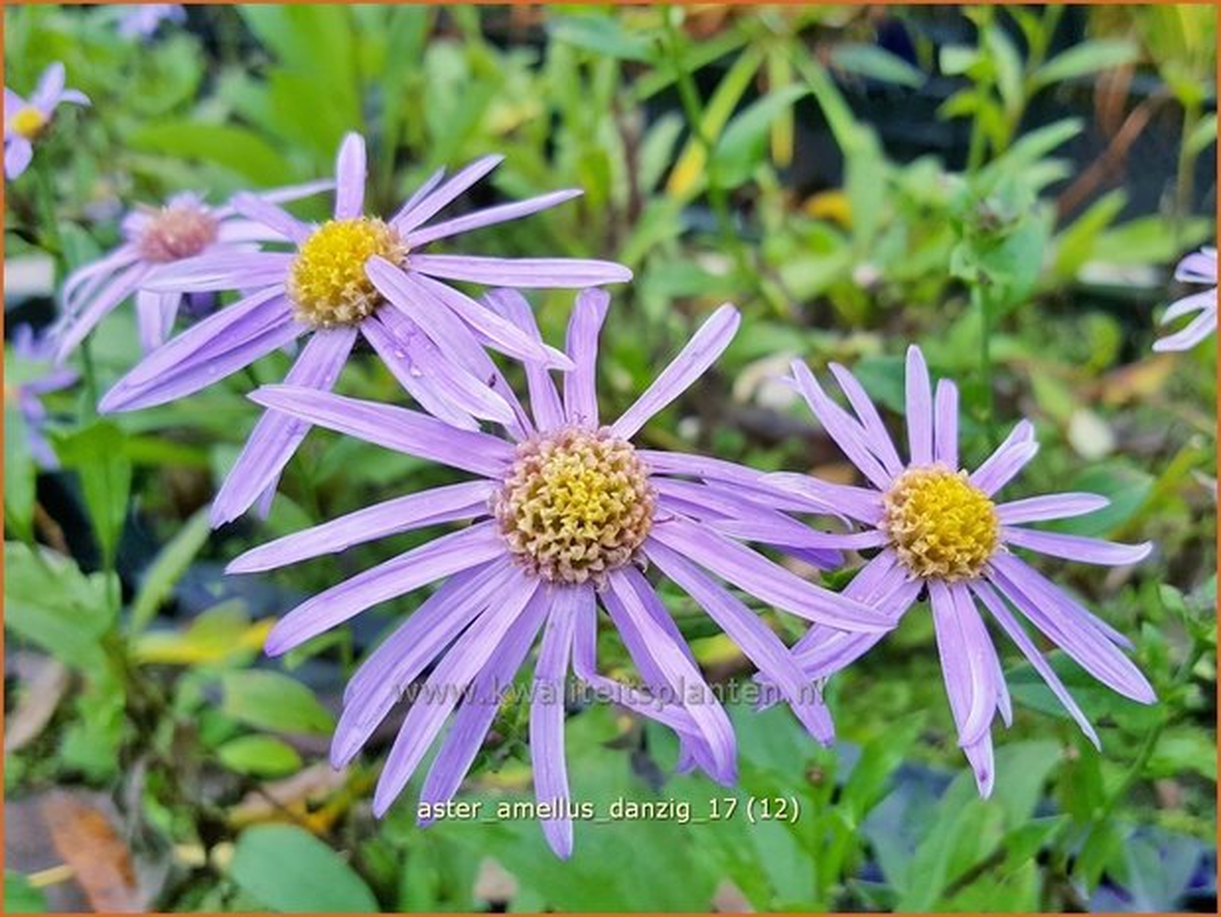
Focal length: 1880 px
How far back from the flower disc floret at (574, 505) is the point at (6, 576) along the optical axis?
The difference in camera distance, the point at (6, 576) minus the flower disc floret at (574, 505), is 5.2 cm.
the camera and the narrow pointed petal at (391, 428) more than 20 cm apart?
No
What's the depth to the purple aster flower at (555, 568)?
The distance between the lens and the purple aster flower at (555, 568) is 13.4 cm.
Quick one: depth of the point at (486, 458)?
In camera coordinates, the point at (486, 458) has a depth of 13.5 cm.
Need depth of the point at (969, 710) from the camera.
From the lens, the point at (969, 710) is about 13.1 cm away.
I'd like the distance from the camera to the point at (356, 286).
The estimated depth of the point at (356, 286) from the camera is 14.1 cm.
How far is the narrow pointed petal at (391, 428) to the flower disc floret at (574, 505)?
The real-world distance between the narrow pointed petal at (391, 428) and the flower disc floret at (574, 505) is approximately 1.4 cm.
